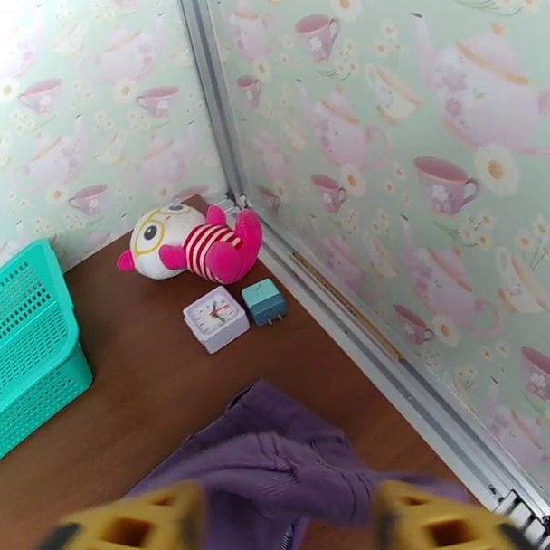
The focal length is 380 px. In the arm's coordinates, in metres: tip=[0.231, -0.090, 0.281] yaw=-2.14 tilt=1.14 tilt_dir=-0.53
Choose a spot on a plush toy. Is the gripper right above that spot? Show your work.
Plush toy: at (174, 239)
Where the gripper would land: (330, 535)
Offset right in the image ≈ -0.178 m
Offset up in the image ≈ 0.332 m
Image right, in the arm's axes = (cos(yaw), sin(yaw)) = (cos(-2.14), sin(-2.14)) = (-0.539, -0.842)
Image up, in the arm's axes = (-sin(yaw), cos(yaw)) = (0.842, -0.539)
Move = offset right * image right + offset up * image up = -0.178 * (-0.539, -0.842) + 0.332 * (0.842, -0.539) = (0.375, -0.029) m
Goal = tip + move = (0.231, -0.090) + (0.375, -0.029) = (0.606, -0.119) m
Length of the move = sqrt(0.375^2 + (-0.029)^2) = 0.376 m
Lined up (within 0.02 m)? 0.376 >= 0.02, so no
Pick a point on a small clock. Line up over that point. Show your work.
Small clock: at (216, 317)
Where the gripper would land: (330, 535)
Offset right in the image ≈ -0.121 m
Offset up in the image ≈ 0.242 m
Image right, in the arm's axes = (cos(yaw), sin(yaw)) = (cos(-2.14), sin(-2.14)) = (-0.539, -0.842)
Image up, in the arm's axes = (-sin(yaw), cos(yaw)) = (0.842, -0.539)
Move = offset right * image right + offset up * image up = -0.121 * (-0.539, -0.842) + 0.242 * (0.842, -0.539) = (0.269, -0.029) m
Goal = tip + move = (0.231, -0.090) + (0.269, -0.029) = (0.500, -0.119) m
Length of the move = sqrt(0.269^2 + (-0.029)^2) = 0.271 m
Lined up before the move (within 0.02 m)? 0.271 >= 0.02, so no
